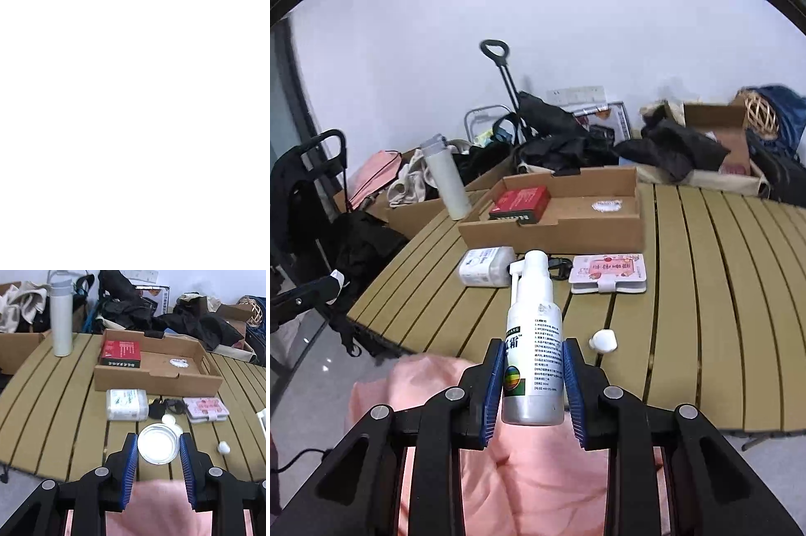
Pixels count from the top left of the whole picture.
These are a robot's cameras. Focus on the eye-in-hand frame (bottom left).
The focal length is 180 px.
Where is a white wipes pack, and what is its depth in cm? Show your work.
Pixel: (125, 404)
Edges: (106, 405), (148, 405)
Apparent size = 148 - 106 = 42 px
Actual size ≈ 8.1 cm
Distance = focal length · actual size / apparent size = 180 · 8.1 / 42 = 34.7 cm
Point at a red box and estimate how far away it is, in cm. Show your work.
Pixel: (121, 351)
Edges: (101, 352), (140, 355)
Apparent size = √((140 - 101)² + (355 - 352)²) = 39 px
Actual size ≈ 10.9 cm
Distance = focal length · actual size / apparent size = 180 · 10.9 / 39 = 50.3 cm
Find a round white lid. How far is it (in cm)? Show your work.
Pixel: (158, 447)
Edges: (143, 459), (172, 430)
Apparent size = √((172 - 143)² + (459 - 430)²) = 41 px
Actual size ≈ 2.7 cm
Distance = focal length · actual size / apparent size = 180 · 2.7 / 41 = 11.9 cm
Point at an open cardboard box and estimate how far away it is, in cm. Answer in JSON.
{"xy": [159, 378], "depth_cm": 39.5}
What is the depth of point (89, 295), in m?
0.921
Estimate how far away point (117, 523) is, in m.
0.172
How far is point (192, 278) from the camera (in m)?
0.964
